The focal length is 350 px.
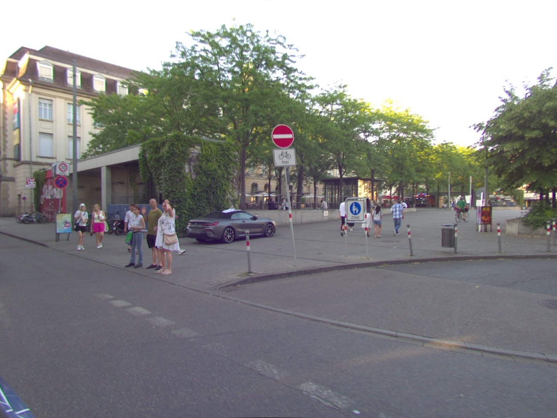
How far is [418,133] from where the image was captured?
40.7 metres

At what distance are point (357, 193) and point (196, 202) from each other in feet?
122

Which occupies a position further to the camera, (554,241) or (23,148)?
(23,148)

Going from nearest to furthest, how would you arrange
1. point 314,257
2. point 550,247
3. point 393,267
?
point 393,267
point 314,257
point 550,247

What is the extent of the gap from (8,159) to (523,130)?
190 ft

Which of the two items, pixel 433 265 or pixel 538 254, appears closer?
pixel 433 265

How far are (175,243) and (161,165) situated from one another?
10512 mm

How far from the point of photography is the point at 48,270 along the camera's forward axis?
903 centimetres

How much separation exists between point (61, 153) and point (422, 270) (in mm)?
51802

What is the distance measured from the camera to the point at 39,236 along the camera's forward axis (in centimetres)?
1917

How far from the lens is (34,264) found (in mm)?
9877

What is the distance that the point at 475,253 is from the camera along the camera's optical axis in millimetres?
11213

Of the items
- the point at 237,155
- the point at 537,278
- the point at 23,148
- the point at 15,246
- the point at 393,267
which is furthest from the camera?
the point at 23,148

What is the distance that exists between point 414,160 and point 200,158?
107 feet

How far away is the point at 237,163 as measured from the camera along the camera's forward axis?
1986 centimetres

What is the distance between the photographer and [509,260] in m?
10.8

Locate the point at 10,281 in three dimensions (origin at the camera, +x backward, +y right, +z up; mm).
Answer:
(-7382, -5799, -1528)

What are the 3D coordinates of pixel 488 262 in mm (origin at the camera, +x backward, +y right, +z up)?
(-9978, 5945, -1474)

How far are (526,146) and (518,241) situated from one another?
3858mm

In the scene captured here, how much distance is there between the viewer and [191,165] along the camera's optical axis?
58.1ft

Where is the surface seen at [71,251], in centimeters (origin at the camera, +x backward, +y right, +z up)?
(-1335, -806, -161)

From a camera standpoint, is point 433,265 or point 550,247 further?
point 550,247

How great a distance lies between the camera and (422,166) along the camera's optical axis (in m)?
43.2
